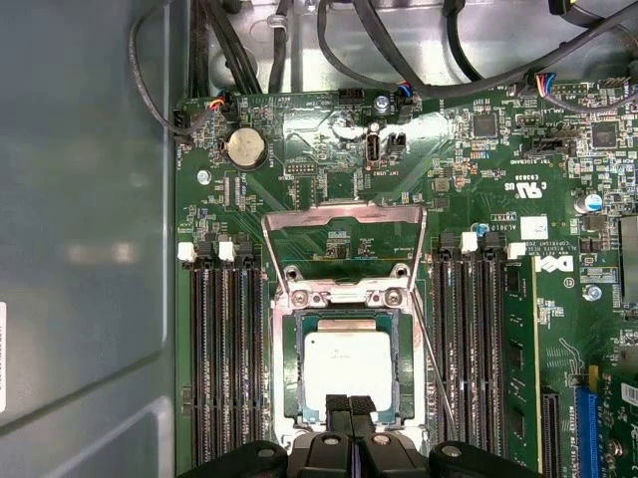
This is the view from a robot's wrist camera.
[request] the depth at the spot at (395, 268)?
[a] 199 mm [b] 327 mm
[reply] a
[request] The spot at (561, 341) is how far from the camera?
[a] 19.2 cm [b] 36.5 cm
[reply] a
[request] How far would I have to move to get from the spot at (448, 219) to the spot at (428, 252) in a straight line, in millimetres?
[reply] 20 mm
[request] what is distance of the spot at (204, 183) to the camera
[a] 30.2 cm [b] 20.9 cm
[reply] b
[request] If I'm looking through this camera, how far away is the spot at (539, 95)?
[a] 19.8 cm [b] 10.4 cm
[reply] a
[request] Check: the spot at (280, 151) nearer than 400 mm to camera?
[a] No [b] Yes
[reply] b
